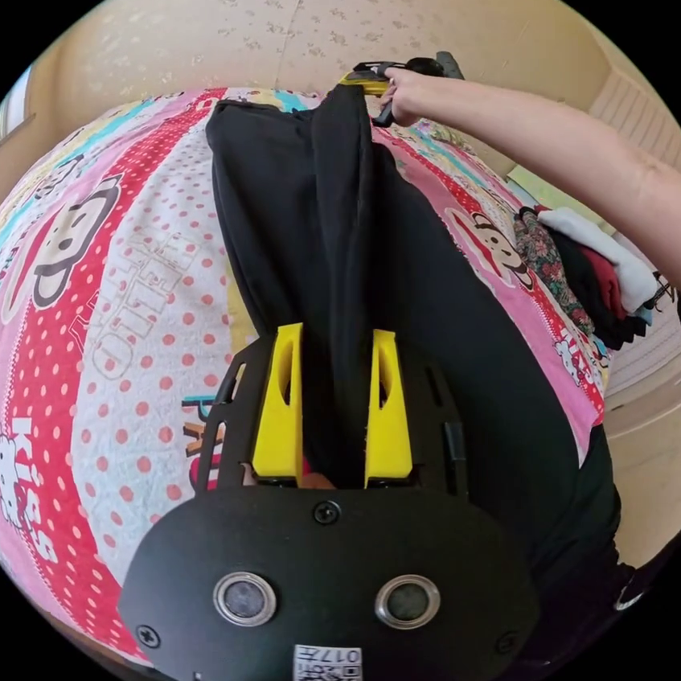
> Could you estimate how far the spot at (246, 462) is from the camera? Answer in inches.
2.4in or so.
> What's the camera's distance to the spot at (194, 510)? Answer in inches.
That's 1.7in.
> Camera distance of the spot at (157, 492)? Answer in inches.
Close to 2.7in.
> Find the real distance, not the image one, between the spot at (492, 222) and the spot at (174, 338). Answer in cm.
The distance is about 55.8cm.
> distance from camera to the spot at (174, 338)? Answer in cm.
Approximately 10.7cm.
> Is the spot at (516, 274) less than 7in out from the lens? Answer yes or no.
No.
